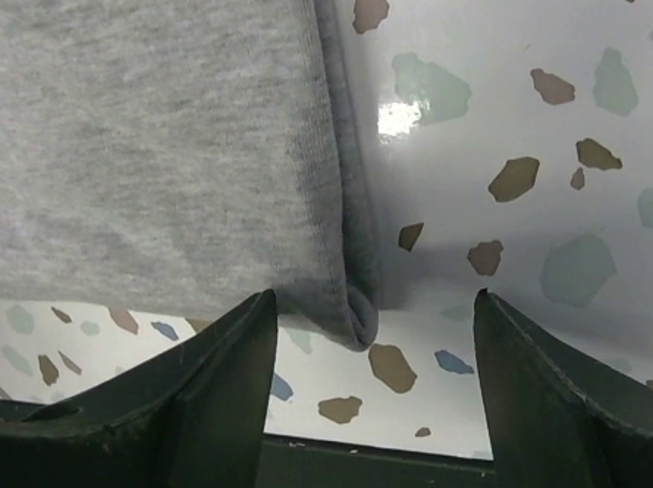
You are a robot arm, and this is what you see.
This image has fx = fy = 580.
1. Tell me the distance between the camera and the spot at (200,161). Roughly is fine. Tell me briefly.
Roughly 154mm.
2. In the actual world, the spot at (442,90) is how far from the spot at (454,419)? Roughly is fine. Tell me briefly.
102mm
3. Tell me which of the spot at (454,419) and the spot at (633,9) sits nearer to the lens. Tell me briefly.
the spot at (633,9)
4. What depth does the camera see the spot at (16,239) at? Roughly is fine. Tell me briefly.
Approximately 203mm.
5. Of the spot at (100,330) and the spot at (256,233), which lies nearer to the camera? Tell me briefly.
Should be the spot at (256,233).
6. How far is the spot at (200,161) to the spot at (100,330)? Roughly is fine. Tell me briefly.
About 117mm.
7. Check: the spot at (442,90) nearer than 220mm to camera?
Yep.
